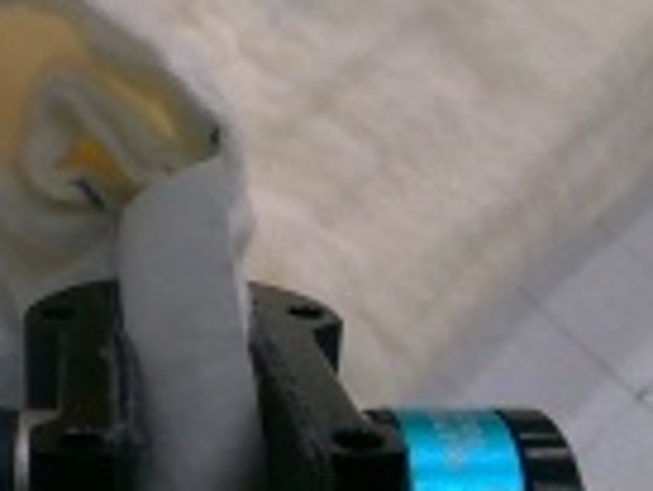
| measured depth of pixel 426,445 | 3.2 inches. |
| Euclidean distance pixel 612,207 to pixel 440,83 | 2.2 inches. |
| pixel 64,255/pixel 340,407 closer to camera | Pixel 340,407. |
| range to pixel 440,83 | 4.6 inches. |
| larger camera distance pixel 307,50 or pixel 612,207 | Pixel 612,207. |
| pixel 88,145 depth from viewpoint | 3.9 inches. |
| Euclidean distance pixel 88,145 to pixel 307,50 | 1.2 inches. |
